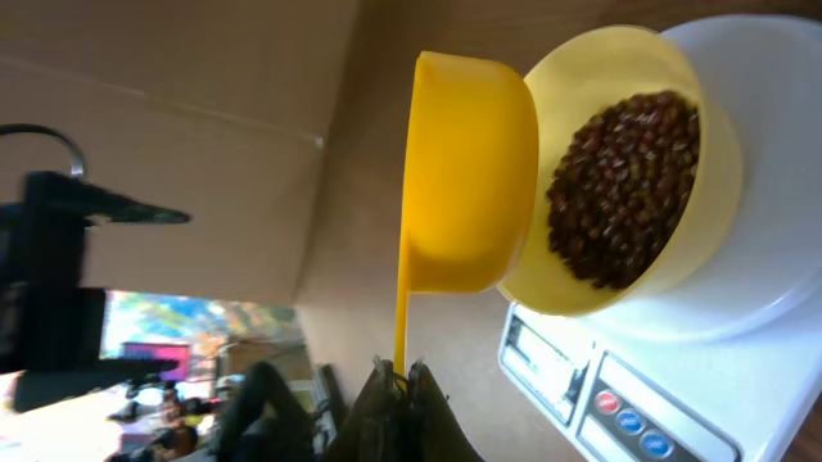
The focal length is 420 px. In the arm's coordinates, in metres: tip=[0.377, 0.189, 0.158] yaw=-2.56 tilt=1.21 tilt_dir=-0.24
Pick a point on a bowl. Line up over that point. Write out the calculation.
Bowl: at (618, 62)
Spot straight below the gripper: (736, 380)
Error right in the picture ≈ 0.006 m, ignoring height (the point only appears left of the landing spot because of the viewpoint)
Error up in the picture ≈ 0.127 m
Picture right, in the arm's axes = (cos(yaw), sin(yaw)) = (cos(-2.56), sin(-2.56)) = (-0.836, -0.549)
Picture up, in the arm's axes = (-sin(yaw), cos(yaw)) = (0.549, -0.836)
Move = error right * picture right + error up * picture up = 0.006 * (-0.836, -0.549) + 0.127 * (0.549, -0.836) = (0.065, -0.109) m
Goal = tip + move = (0.377, 0.189) + (0.065, -0.109) = (0.442, 0.080) m
Length of the move = sqrt(0.065^2 + (-0.109)^2) = 0.127 m
Already lined up (within 0.02 m)? 0.127 >= 0.02, so no
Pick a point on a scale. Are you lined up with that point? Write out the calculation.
Scale: at (672, 377)
Spot straight below the gripper: (736, 380)
Error right in the picture ≈ -0.025 m
Error up in the picture ≈ 0.000 m
Picture right, in the arm's axes = (cos(yaw), sin(yaw)) = (cos(-2.56), sin(-2.56)) = (-0.836, -0.549)
Picture up, in the arm's axes = (-sin(yaw), cos(yaw)) = (0.549, -0.836)
Move = error right * picture right + error up * picture up = -0.025 * (-0.836, -0.549) + 0.000 * (0.549, -0.836) = (0.021, 0.014) m
Goal = tip + move = (0.377, 0.189) + (0.021, 0.014) = (0.398, 0.203) m
Length of the move = sqrt(0.021^2 + 0.014^2) = 0.025 m
Lined up (within 0.02 m)? 0.025 >= 0.02, so no
